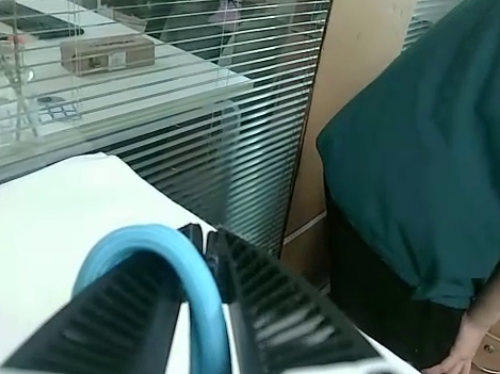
| required jaw opening for the box | 5.5 centimeters |
| range to the box | 75.6 centimeters |
